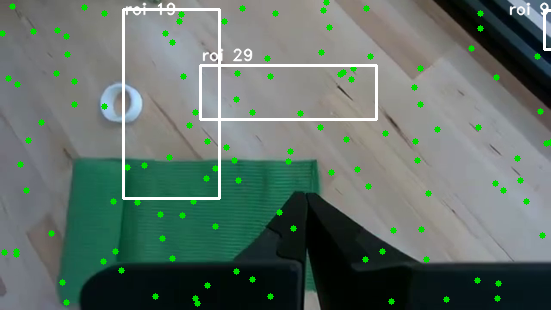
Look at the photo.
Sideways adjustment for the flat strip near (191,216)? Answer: Left 86 mm
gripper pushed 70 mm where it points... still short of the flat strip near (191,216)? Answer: Yep
